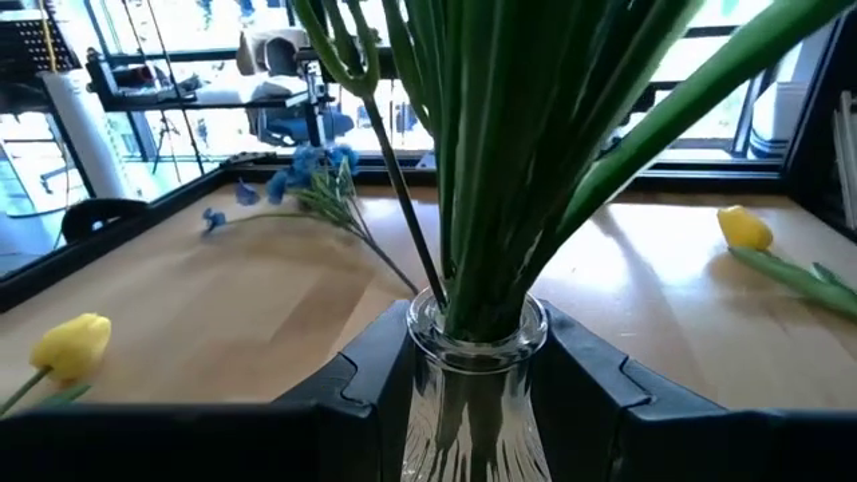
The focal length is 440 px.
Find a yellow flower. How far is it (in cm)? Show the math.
Position in the image: (70, 348)
Endpoints: (55, 326), (94, 366)
Size in the image = √((94 − 55)² + (366 − 326)²) = 56 px
Actual size ≈ 3.4 cm
Depth = focal length × actual size ÷ size in the image = 440 × 3.4 ÷ 56 = 26.7 cm
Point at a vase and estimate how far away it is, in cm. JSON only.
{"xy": [472, 442], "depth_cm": 9.2}
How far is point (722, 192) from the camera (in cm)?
50.5
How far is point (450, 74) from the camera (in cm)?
6.3
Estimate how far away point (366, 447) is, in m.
0.055
